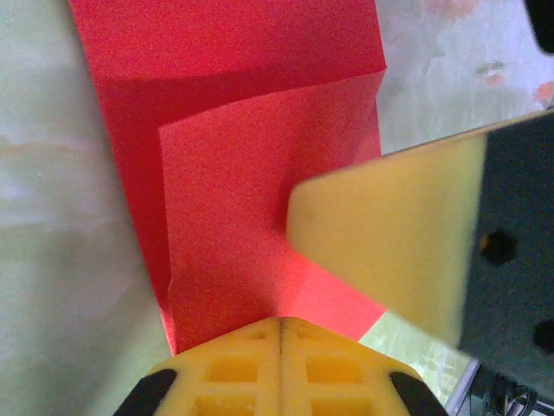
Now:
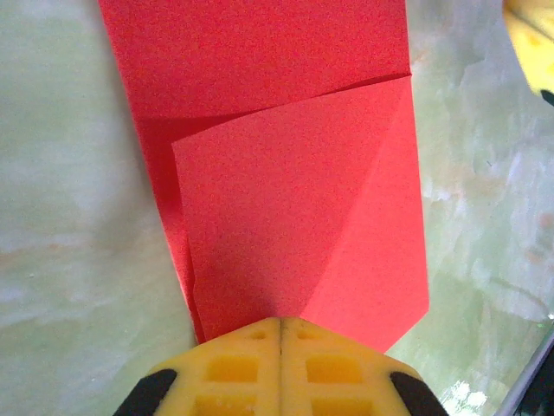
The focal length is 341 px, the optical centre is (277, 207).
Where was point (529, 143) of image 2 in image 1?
hidden
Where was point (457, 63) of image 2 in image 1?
[424, 54]
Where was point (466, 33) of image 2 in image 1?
[431, 28]
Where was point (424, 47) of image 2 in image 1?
[399, 33]
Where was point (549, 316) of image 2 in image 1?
hidden
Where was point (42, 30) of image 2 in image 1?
out of view
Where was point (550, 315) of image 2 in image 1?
hidden
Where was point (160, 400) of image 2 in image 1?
on the gripper
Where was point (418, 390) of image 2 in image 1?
on the gripper
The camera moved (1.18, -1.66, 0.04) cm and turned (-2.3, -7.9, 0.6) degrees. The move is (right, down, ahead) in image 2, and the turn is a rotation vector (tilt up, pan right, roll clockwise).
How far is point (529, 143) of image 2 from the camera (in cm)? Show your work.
In image 1: hidden, so can't triangulate
Estimated depth ≈ 20.1 cm
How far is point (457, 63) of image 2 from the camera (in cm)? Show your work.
In image 1: (424, 54)
Lens distortion: small
Corrected for the turn = (424, 54) rotated by (2.3, 7.9, -0.6) degrees = (486, 23)
Parallax in y = 23 - 63 = -40 px
Pixels from centre = 23 - 207 = -184 px
Depth = (focal length * move down - pixels from centre * move ahead) / parallax = (341 * (-1.66) - (-184) * 0.04) / (-40) = (-566.06 - (-7.36)) / (-40) = -558.7 / (-40) = 14.0 cm
